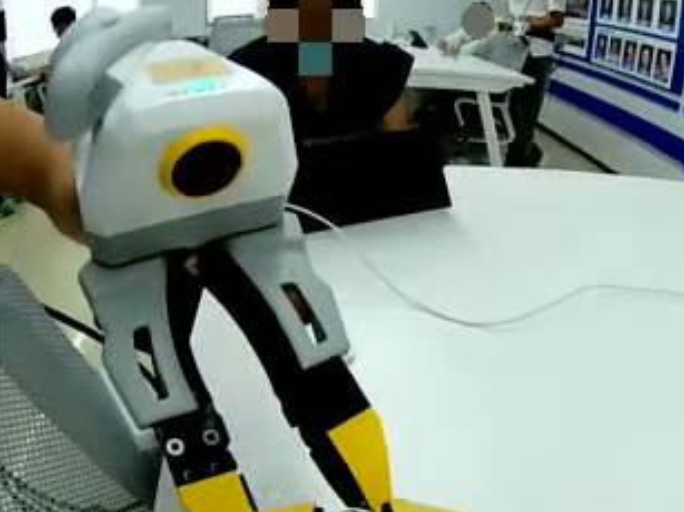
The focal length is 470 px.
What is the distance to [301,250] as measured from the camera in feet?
0.594

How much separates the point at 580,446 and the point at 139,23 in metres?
0.348

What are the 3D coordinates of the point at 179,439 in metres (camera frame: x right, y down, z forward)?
(-0.055, 0.061, 0.142)

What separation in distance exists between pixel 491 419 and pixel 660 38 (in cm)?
316.6

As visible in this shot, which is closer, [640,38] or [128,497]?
[128,497]

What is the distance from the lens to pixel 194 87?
12.0cm

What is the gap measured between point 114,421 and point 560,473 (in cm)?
29.5

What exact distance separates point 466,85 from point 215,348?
196.7 cm

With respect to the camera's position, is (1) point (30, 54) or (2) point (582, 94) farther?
(1) point (30, 54)

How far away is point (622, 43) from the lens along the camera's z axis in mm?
2702

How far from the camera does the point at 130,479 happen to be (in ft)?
0.879

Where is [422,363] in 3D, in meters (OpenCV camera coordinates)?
(0.063, 0.085, 0.361)

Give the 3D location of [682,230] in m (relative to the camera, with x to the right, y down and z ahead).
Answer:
(0.535, -0.049, 0.597)

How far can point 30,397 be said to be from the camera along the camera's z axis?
0.217 meters

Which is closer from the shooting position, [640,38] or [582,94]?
[640,38]

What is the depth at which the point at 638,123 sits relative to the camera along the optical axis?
2712mm

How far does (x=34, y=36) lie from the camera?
143.91 inches

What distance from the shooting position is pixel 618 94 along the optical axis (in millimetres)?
2882

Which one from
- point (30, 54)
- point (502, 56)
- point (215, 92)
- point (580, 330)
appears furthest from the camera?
point (30, 54)

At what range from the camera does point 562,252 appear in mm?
520

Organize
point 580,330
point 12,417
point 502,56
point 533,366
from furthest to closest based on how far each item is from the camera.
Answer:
point 502,56 → point 580,330 → point 533,366 → point 12,417

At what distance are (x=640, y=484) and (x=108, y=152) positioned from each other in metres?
0.349

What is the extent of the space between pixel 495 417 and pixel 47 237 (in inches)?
102.71
